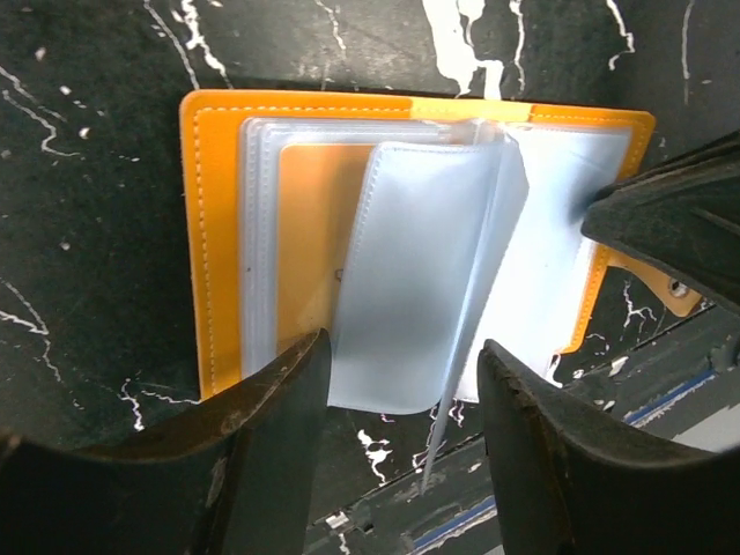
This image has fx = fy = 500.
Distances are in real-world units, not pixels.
For the log: distance between pixel x=156, y=235 and pixel x=701, y=39?
18.8 cm
Which is closer to where the photo was taken from, pixel x=701, y=39 or pixel x=153, y=256?
Pixel x=153, y=256
Estimate the distance between the camera and pixel x=317, y=161.
13.0 cm
Is pixel x=156, y=235 nearer to the camera than pixel x=397, y=312, or the other way round?
Pixel x=156, y=235
For my depth test, please say which of pixel x=209, y=276 and pixel x=668, y=353 is the farther object.
Pixel x=668, y=353
Please estimate how far pixel x=317, y=161 lies from pixel x=153, y=256.
5.1 cm
